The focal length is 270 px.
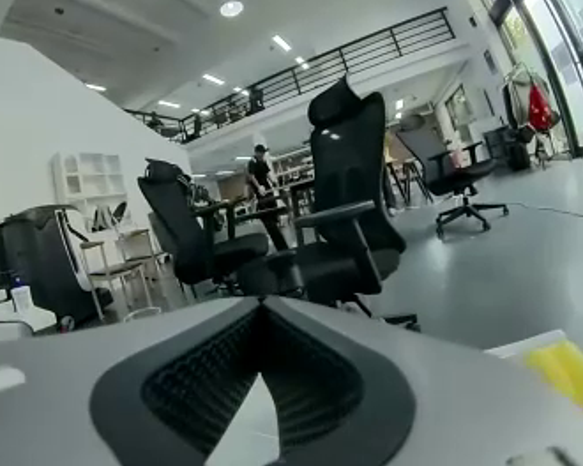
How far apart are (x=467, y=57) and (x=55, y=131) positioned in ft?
23.759

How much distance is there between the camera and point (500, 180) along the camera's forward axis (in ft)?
10.488

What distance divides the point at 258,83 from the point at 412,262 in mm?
5782

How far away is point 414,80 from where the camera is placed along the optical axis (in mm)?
4881

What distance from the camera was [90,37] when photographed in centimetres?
446.6

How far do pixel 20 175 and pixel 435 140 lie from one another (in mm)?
4483

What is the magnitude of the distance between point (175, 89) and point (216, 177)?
2.810 m

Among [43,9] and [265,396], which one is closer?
[265,396]

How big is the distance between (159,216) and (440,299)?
153.3 centimetres

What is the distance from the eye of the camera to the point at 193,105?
6.740m

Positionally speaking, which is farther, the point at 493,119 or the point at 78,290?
the point at 493,119

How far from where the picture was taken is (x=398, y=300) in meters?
1.418

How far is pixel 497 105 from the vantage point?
3958 mm

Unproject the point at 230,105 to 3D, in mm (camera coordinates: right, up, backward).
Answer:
(-1608, 3372, -6385)

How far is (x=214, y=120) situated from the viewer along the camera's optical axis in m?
6.580

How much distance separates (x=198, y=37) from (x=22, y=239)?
255.26 inches

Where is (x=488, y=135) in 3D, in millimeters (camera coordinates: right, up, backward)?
(3732, 1616, -4202)

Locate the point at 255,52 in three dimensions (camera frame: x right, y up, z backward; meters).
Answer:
(-0.837, 4.425, -5.521)

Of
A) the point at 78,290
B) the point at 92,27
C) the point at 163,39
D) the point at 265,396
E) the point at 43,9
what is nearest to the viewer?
the point at 265,396

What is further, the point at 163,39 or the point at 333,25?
the point at 163,39

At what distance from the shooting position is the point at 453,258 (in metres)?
1.672

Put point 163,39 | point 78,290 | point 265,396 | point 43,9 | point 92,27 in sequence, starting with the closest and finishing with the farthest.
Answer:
point 265,396
point 78,290
point 43,9
point 92,27
point 163,39

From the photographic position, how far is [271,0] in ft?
15.406
